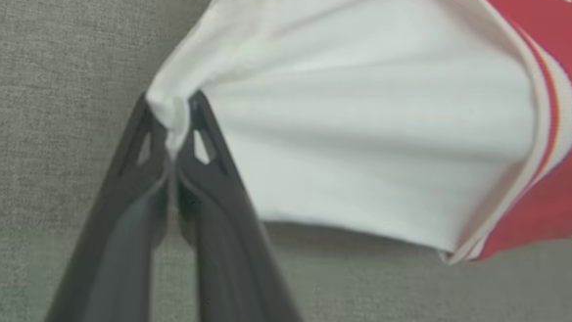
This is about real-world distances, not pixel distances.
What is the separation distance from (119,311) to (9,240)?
0.109 metres

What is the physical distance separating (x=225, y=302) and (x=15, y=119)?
0.124m

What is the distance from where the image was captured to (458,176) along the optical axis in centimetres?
16.3

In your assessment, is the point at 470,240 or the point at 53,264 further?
the point at 470,240

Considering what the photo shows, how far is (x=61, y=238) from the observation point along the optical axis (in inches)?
6.12

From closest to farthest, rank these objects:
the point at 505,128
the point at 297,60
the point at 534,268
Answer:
the point at 297,60, the point at 505,128, the point at 534,268

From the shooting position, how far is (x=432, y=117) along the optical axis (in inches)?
5.91

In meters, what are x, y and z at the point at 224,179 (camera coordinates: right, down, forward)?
(-0.010, 0.003, 0.079)

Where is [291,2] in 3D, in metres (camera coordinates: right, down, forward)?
(0.002, -0.048, 0.146)

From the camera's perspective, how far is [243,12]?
136 mm

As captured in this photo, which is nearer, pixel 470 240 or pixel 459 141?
pixel 459 141

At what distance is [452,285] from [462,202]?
8.4cm

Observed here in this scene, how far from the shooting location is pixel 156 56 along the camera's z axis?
0.612 feet

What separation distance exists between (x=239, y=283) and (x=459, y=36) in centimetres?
12.3

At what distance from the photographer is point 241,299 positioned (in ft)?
0.220

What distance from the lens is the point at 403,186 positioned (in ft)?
0.521

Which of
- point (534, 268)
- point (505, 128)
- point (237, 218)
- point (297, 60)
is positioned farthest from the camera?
point (534, 268)

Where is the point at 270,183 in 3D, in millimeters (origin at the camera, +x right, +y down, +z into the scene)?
(-4, 6, 139)

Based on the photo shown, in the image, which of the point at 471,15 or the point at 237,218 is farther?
the point at 471,15

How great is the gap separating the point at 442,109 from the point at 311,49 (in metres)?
0.041

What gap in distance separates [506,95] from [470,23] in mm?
26

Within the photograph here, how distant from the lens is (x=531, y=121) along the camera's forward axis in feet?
0.525

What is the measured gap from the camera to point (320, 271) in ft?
0.681
